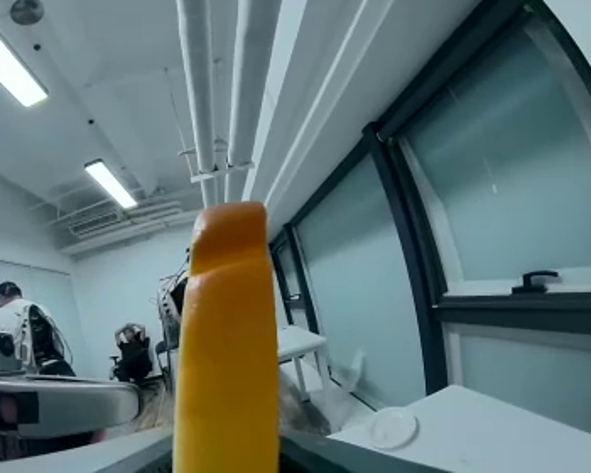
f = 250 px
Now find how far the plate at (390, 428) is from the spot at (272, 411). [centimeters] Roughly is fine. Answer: approx 66 cm
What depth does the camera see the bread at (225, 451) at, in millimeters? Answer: The bread at (225, 451) sits about 47 mm away.
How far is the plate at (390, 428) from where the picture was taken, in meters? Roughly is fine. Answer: Depth: 0.52 m.
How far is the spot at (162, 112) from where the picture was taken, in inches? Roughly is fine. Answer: Depth: 97 in.
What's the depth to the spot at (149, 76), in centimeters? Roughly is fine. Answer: Estimated at 199 cm.
